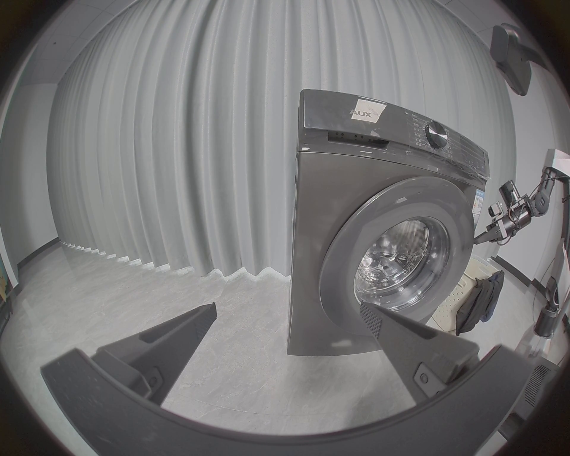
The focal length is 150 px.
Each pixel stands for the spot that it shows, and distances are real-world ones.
- the point at (286, 119) → the point at (162, 193) length: 845 mm
- farther from viewpoint the point at (171, 293) vs the point at (346, 302): the point at (171, 293)
- true distance the point at (271, 127) to the point at (171, 293): 1118 mm
- depth reading for the point at (410, 275): 415 mm
